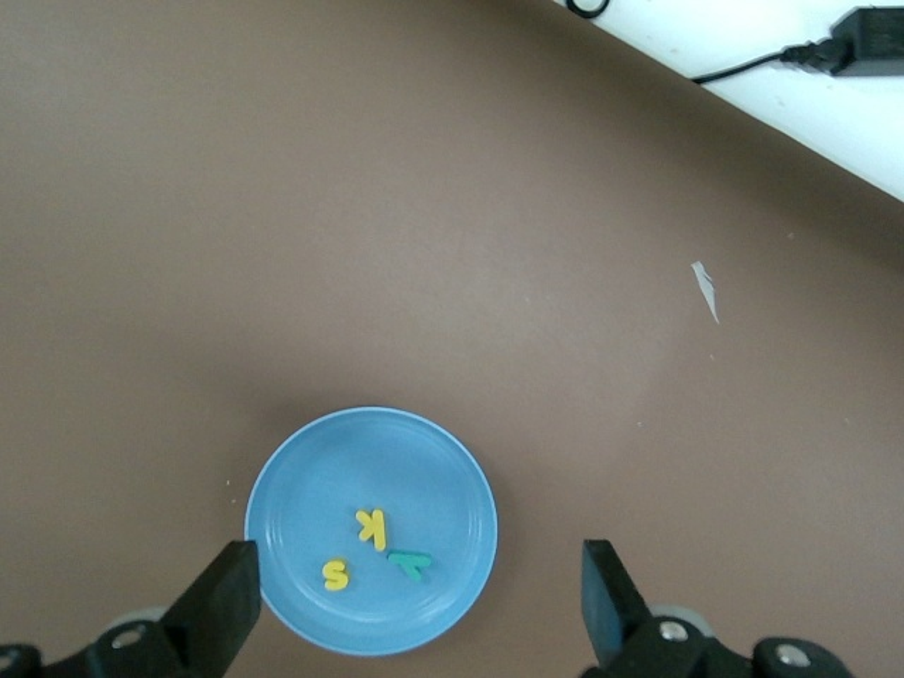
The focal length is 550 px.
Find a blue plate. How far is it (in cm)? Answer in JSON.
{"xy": [362, 458], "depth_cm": 44.9}
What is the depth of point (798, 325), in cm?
47.2
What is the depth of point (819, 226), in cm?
47.2
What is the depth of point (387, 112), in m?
0.453
